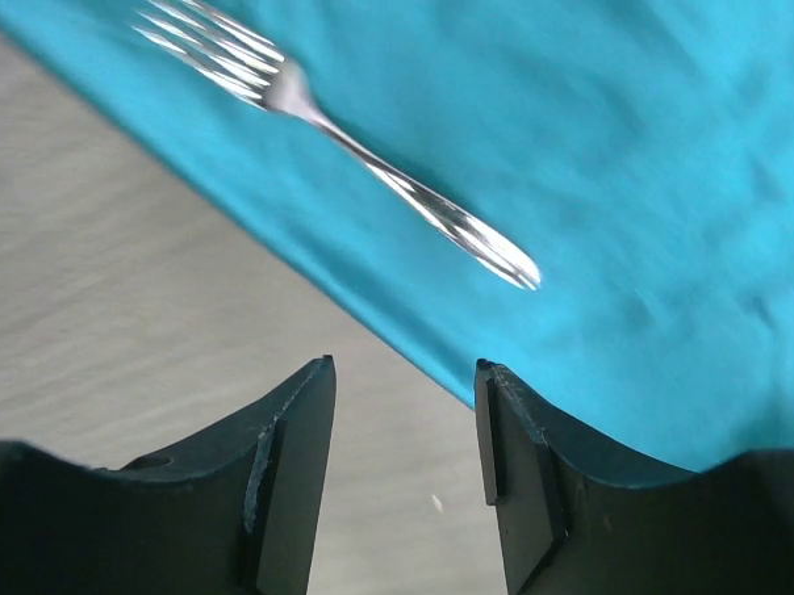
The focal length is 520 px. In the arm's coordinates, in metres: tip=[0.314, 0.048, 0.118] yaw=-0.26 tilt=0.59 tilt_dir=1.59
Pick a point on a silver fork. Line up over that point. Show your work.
Silver fork: pixel (205, 38)
Going straight down, the gripper lands at: (449, 287)
Offset right in the picture: about -0.112 m
Offset up in the picture: about 0.109 m
Picture right, in the arm's axes = (cos(yaw), sin(yaw)) = (cos(-0.26), sin(-0.26)) = (0.966, -0.257)
Picture up, in the arm's axes = (-sin(yaw), cos(yaw)) = (0.257, 0.966)
Move = offset right * picture right + offset up * picture up = -0.112 * (0.966, -0.257) + 0.109 * (0.257, 0.966) = (-0.080, 0.134) m
Goal = tip + move = (0.314, 0.048) + (-0.080, 0.134) = (0.234, 0.182) m
Length of the move = sqrt((-0.080)^2 + 0.134^2) = 0.156 m
Lined up before moving (within 0.02 m)? 0.156 >= 0.02, so no
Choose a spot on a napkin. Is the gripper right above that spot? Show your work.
Napkin: pixel (634, 138)
Going straight down, the gripper lands at: (449, 287)
Offset right in the picture: about 0.075 m
Offset up in the picture: about 0.068 m
Picture right, in the arm's axes = (cos(yaw), sin(yaw)) = (cos(-0.26), sin(-0.26)) = (0.966, -0.257)
Picture up, in the arm's axes = (-sin(yaw), cos(yaw)) = (0.257, 0.966)
Move = offset right * picture right + offset up * picture up = 0.075 * (0.966, -0.257) + 0.068 * (0.257, 0.966) = (0.090, 0.046) m
Goal = tip + move = (0.314, 0.048) + (0.090, 0.046) = (0.404, 0.094) m
Length of the move = sqrt(0.090^2 + 0.046^2) = 0.101 m
Lined up (within 0.02 m)? 0.101 >= 0.02, so no
